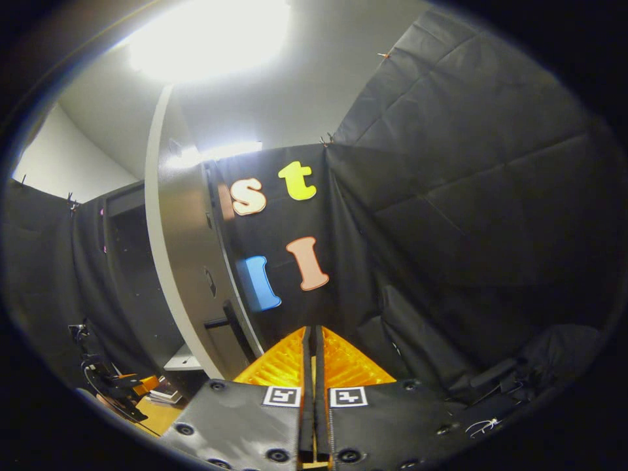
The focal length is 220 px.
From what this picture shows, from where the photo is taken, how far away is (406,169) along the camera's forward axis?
66.2cm

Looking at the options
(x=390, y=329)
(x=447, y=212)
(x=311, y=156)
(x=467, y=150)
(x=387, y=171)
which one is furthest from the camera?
(x=311, y=156)

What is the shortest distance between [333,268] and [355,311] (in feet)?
1.03

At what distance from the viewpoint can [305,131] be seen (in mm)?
1319

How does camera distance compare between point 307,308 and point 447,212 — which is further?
point 307,308

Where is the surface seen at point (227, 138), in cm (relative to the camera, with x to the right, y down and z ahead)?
(-57.8, -74.2, 116.4)

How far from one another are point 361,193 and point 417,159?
44.6 centimetres

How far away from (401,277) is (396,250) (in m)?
0.17

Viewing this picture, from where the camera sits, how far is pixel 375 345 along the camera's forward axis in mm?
1005

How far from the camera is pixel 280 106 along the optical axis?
1.06 metres

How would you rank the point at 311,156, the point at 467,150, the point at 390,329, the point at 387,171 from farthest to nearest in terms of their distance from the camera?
the point at 311,156, the point at 390,329, the point at 387,171, the point at 467,150

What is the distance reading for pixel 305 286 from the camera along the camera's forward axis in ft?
3.50

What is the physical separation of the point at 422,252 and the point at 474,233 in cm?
26.0

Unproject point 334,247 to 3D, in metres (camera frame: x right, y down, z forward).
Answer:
(0.122, 0.081, 1.216)

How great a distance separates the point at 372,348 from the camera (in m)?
1.01

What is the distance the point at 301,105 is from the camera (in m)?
1.09

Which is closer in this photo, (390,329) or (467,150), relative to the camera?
(467,150)

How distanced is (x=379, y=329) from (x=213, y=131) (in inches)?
67.04

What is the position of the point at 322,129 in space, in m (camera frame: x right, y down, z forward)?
(0.059, -0.875, 1.325)

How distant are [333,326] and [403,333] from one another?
400 mm

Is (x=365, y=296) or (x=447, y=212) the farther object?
(x=365, y=296)

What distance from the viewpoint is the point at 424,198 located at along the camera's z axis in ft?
2.00

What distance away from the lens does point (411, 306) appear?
37.11 inches
